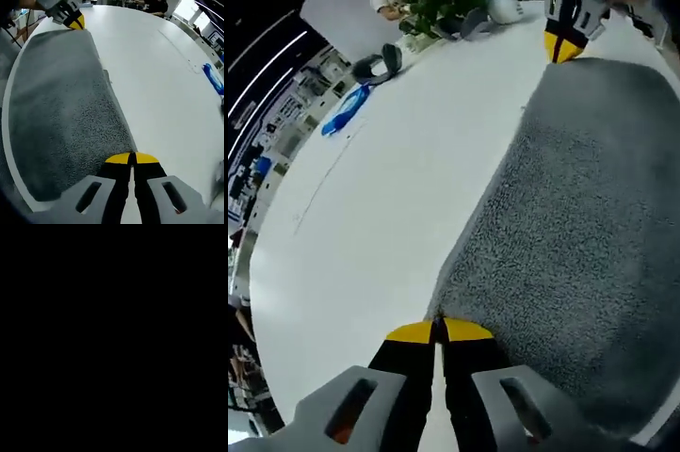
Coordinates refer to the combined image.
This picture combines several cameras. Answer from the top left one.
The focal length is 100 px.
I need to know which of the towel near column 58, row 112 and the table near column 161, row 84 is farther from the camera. table
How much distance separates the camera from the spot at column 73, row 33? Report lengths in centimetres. 17.9
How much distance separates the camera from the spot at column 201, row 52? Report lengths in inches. 16.0
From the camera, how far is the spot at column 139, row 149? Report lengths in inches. 5.0
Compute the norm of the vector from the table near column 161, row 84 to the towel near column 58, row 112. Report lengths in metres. 0.188
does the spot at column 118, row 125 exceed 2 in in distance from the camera Yes.
